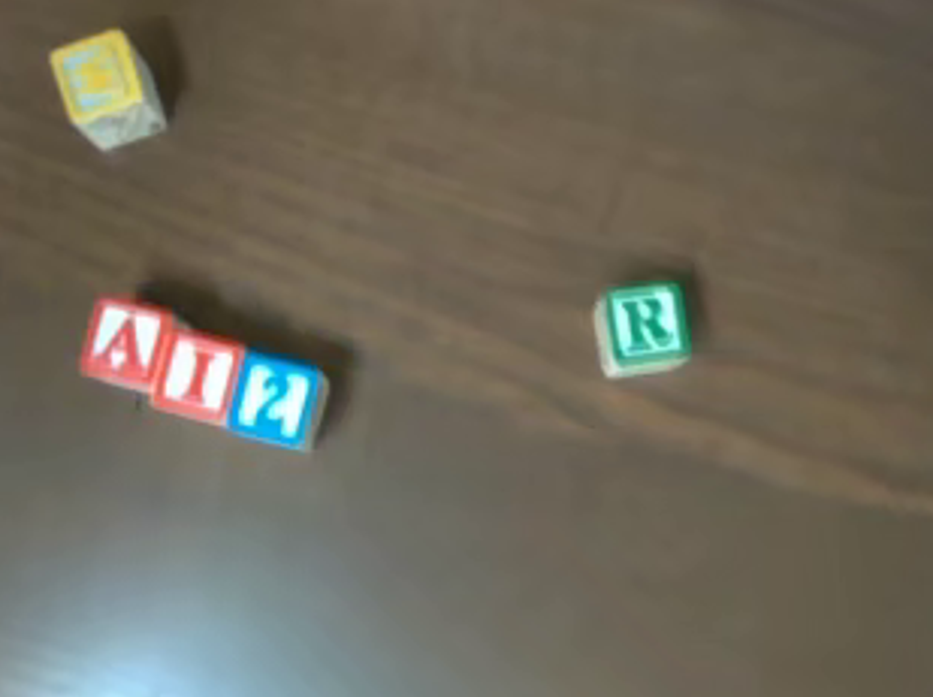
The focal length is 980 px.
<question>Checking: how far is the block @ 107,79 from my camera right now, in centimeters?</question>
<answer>Roughly 37.6 cm.</answer>
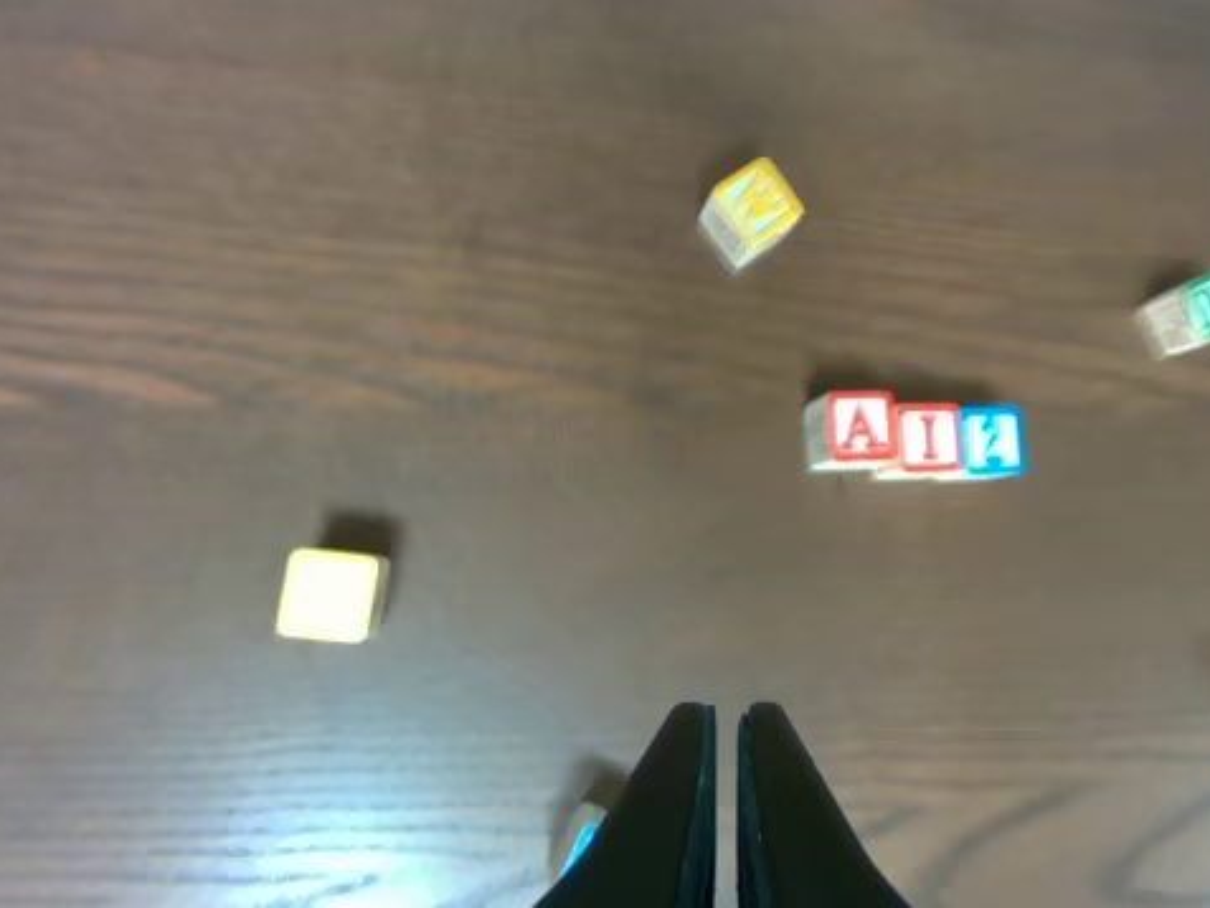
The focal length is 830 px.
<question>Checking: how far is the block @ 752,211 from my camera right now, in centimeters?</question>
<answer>Roughly 34.5 cm.</answer>
